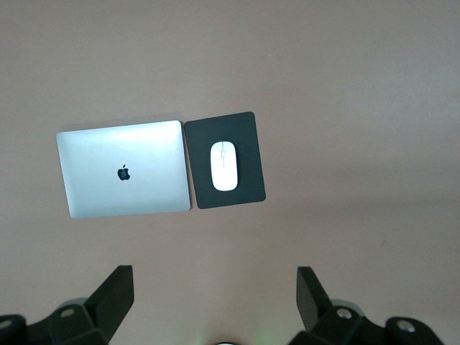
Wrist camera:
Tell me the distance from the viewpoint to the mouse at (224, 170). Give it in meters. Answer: approximately 0.63 m
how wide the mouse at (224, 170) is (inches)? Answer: approximately 2 in
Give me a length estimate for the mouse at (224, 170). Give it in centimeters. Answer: approximately 11 cm
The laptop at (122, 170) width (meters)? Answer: approximately 0.21 m
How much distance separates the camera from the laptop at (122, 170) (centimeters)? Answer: approximately 66 cm
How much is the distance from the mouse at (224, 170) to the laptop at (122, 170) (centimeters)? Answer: approximately 24 cm
